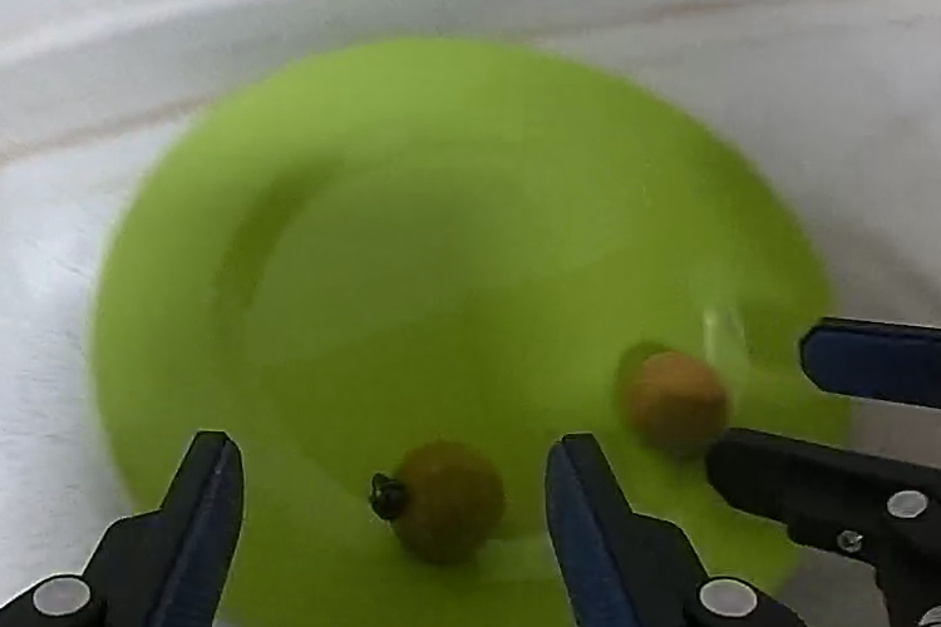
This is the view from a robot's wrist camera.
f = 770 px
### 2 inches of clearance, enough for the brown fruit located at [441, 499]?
Yep

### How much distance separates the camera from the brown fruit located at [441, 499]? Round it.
Roughly 0.17 meters

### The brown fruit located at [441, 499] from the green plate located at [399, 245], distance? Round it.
Roughly 0.09 meters

